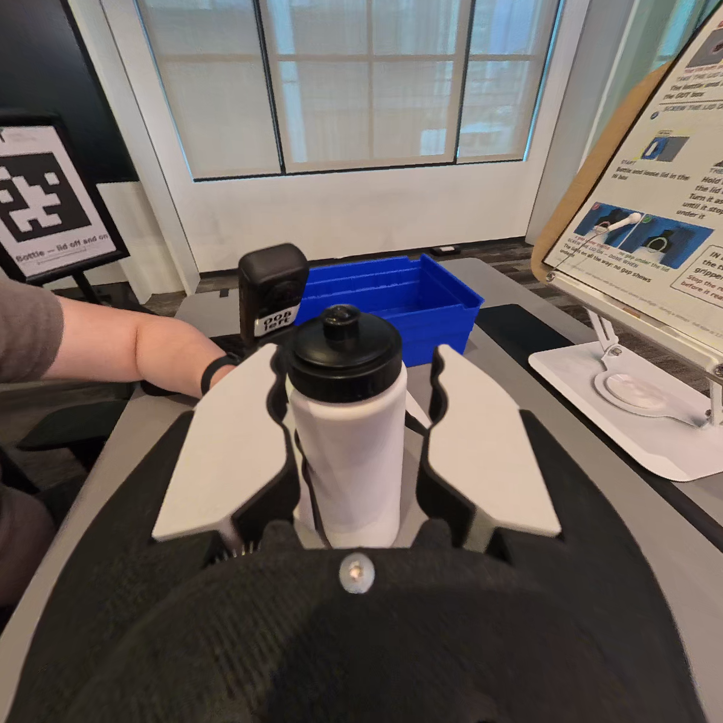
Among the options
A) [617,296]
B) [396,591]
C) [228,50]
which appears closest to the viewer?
[396,591]

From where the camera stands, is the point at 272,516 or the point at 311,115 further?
the point at 311,115

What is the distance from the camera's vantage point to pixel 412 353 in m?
0.454

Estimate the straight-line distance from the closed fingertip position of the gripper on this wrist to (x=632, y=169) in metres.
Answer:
0.395

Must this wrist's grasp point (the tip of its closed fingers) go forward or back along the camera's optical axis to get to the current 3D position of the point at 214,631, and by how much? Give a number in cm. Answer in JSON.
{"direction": "back", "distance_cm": 10.2}

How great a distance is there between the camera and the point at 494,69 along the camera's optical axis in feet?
8.119

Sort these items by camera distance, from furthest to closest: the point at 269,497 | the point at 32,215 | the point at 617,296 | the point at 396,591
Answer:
the point at 32,215 → the point at 617,296 → the point at 269,497 → the point at 396,591

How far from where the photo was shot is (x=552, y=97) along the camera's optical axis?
8.585 ft

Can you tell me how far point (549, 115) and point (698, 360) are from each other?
11.695 feet

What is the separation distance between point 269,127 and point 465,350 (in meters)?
2.707

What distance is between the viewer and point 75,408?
0.579 m

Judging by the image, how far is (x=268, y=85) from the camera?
7.239 feet

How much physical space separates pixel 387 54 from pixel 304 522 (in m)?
3.180

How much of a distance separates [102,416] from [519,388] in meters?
0.715

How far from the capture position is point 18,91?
0.941 metres

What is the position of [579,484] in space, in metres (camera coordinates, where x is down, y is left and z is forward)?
(0.028, -0.050, 0.069)

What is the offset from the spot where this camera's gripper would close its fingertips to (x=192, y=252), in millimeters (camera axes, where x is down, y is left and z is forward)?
(-951, 1476, 2508)

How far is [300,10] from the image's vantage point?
2038 mm

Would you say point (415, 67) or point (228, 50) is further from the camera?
point (415, 67)

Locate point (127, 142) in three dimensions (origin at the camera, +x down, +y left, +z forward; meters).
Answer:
(-1.360, 1.454, 1.881)

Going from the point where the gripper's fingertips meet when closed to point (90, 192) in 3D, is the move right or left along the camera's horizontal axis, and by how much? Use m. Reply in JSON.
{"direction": "left", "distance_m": 0.655}

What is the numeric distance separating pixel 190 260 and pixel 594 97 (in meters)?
3.526

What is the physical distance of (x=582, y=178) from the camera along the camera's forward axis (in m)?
0.376

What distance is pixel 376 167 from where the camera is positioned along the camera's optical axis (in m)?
2.667

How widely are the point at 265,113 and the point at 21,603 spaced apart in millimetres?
2938

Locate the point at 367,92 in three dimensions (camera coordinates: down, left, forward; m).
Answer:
(-2.101, -0.046, 2.365)

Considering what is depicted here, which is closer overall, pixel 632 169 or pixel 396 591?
pixel 396 591
